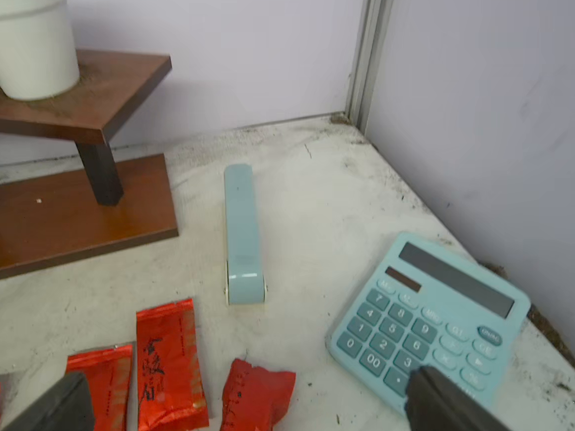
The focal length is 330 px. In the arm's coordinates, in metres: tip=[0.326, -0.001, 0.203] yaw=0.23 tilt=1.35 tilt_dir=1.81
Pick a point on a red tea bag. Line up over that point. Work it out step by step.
Red tea bag: pixel (251, 425)
Going straight down, the gripper lands: below the picture
Error right in the picture ≈ -0.003 m
Error up in the picture ≈ 0.043 m
Picture right, in the arm's axes = (cos(yaw), sin(yaw)) = (cos(0.23), sin(0.23)) = (0.974, 0.228)
Picture up, in the arm's axes = (-sin(yaw), cos(yaw)) = (-0.228, 0.974)
Move = error right * picture right + error up * picture up = -0.003 * (0.974, 0.228) + 0.043 * (-0.228, 0.974) = (-0.013, 0.041) m
Target = tip + move = (0.326, -0.001) + (-0.013, 0.041) = (0.313, 0.040) m
Length of the move = sqrt((-0.013)^2 + 0.041^2) = 0.043 m
Lined up before the move (within 0.02 m)? 0.043 >= 0.02, so no
